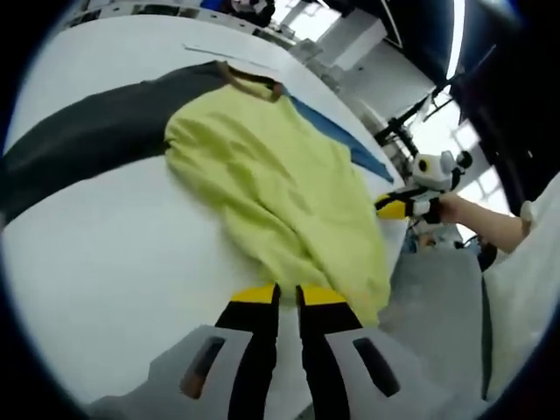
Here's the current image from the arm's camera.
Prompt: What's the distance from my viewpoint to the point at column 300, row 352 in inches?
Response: Somewhere near 4.5 inches.

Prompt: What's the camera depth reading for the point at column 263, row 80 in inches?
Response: Its depth is about 12.0 inches.

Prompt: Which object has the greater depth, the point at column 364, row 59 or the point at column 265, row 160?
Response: The point at column 364, row 59 is more distant.

